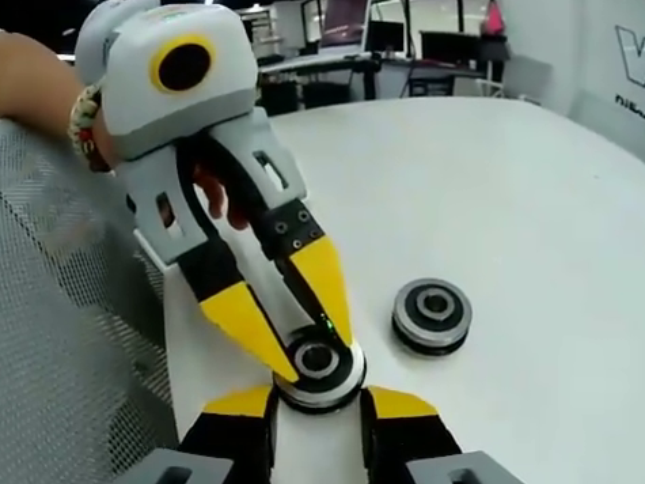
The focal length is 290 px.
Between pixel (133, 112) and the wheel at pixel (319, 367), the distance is 13.4 cm.
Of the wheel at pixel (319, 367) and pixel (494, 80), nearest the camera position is the wheel at pixel (319, 367).
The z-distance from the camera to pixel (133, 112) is 8.9 cm.
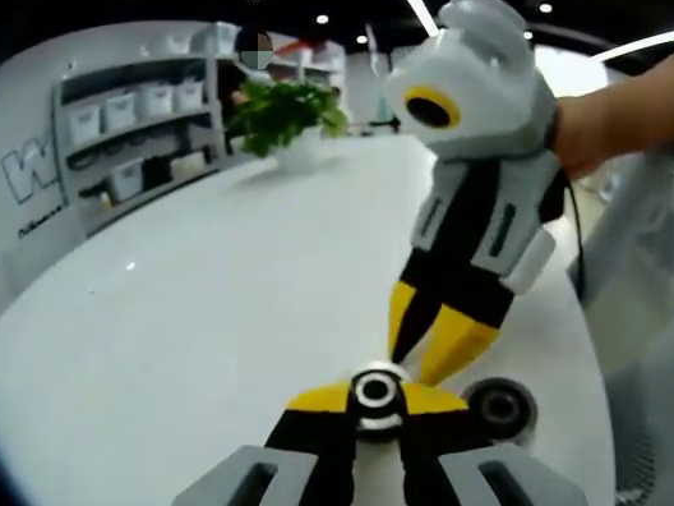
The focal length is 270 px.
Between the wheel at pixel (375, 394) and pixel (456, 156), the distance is 13.6 cm.
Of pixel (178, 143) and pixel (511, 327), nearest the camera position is pixel (511, 327).
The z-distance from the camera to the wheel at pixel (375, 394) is 11.8 cm.
